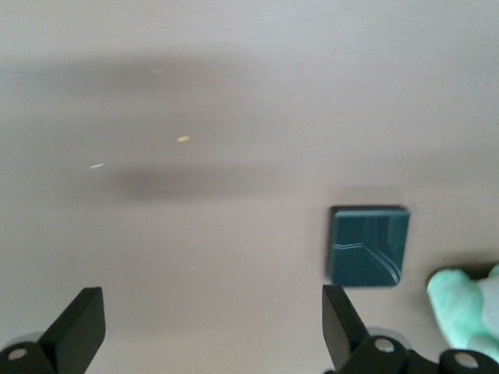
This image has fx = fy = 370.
1. Using only one horizontal arrow key, which one, right or left, walks a crosshair from the phone onto the soft green plush?
right
2. From the camera's view, does putting your hand on the left side of the phone and pushing move the phone toward the soft green plush?
yes
3. If y increases upward from the bottom of the image, is the y of the phone minus the y of the soft green plush positive or negative?
positive
